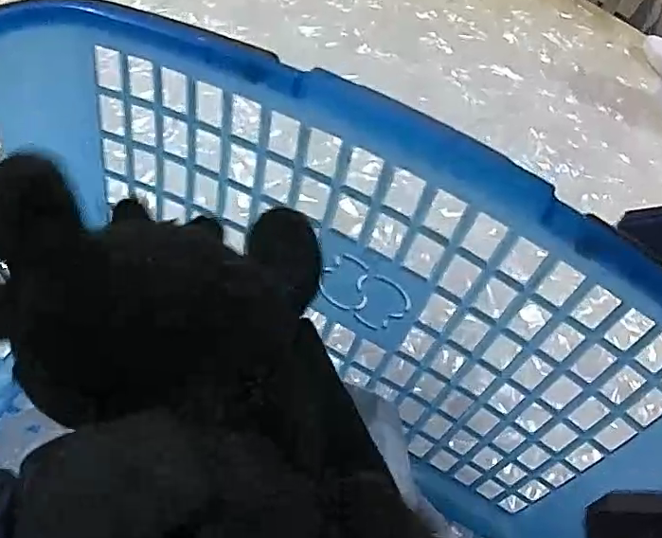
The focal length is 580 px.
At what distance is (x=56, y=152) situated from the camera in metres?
0.17

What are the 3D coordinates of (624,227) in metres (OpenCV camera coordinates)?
(0.100, -0.015, 0.177)

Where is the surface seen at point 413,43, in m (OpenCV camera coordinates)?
(0.065, -0.157, 0.387)

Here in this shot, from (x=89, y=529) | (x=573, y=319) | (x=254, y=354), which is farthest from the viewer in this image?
(x=573, y=319)

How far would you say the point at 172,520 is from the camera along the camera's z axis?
3.40 inches

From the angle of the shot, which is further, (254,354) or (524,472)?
(524,472)

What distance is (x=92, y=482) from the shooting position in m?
0.09

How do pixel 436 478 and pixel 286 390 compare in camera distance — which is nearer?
pixel 286 390

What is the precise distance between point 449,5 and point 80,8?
368 mm

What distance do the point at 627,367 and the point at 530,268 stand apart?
0.125 feet

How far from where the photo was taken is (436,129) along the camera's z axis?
0.426 ft

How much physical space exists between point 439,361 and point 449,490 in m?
0.07

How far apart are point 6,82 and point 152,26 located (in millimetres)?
49

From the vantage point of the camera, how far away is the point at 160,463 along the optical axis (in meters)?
0.09

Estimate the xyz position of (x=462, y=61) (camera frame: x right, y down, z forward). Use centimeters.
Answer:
(9.9, -14.5, 38.6)

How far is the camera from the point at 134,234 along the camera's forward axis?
0.364ft

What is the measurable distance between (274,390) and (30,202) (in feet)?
0.20

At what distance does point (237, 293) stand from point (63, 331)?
0.04 m

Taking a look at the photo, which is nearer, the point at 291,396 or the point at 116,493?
the point at 116,493

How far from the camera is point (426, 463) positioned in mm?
208

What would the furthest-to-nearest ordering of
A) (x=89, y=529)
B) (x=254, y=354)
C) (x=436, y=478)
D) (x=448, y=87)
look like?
(x=448, y=87), (x=436, y=478), (x=254, y=354), (x=89, y=529)

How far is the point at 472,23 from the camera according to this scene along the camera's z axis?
424 mm

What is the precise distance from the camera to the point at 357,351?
0.608ft
